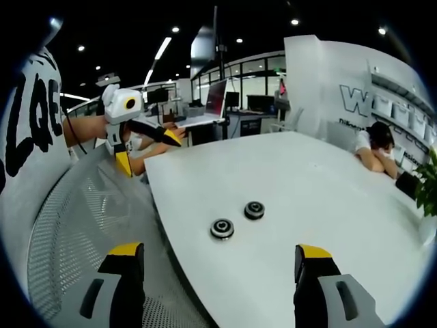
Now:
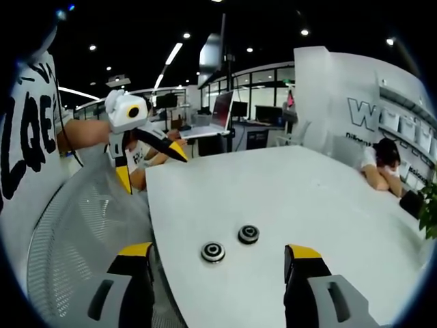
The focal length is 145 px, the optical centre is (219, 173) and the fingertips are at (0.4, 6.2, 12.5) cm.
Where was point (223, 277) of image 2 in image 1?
[234, 253]
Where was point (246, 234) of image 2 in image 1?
[252, 210]
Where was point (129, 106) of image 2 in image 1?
[126, 98]
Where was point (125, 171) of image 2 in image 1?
[124, 156]
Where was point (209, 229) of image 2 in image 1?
[216, 207]
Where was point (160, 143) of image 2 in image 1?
[155, 131]
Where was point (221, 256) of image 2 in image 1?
[230, 232]
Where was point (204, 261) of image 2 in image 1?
[214, 238]
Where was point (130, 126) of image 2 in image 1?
[126, 117]
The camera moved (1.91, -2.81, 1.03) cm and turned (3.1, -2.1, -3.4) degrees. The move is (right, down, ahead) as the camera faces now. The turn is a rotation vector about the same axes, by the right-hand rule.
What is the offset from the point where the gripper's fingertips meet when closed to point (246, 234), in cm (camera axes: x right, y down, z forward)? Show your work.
In image 1: (252, 210)
Lens distortion: too large to triangulate
Estimated depth: about 26.8 cm
Right of the camera: about 5.4 cm
Down from the camera: about 12.2 cm
Offset = (right, down, depth) - fingertips = (5.4, 12.2, 26.8) - (0.4, 6.2, 12.5) = (5.0, 6.0, 14.3) cm
Between the fingers? no
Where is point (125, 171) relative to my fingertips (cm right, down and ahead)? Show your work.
In image 1: (124, 156)
Lens distortion: too large to triangulate
Estimated depth: about 20.0 cm
Right of the camera: about -15.4 cm
Down from the camera: about -0.3 cm
Offset = (right, down, depth) - fingertips = (-15.4, -0.3, 20.0) - (0.4, 6.2, 12.5) = (-15.8, -6.5, 7.5) cm
Between the fingers? no
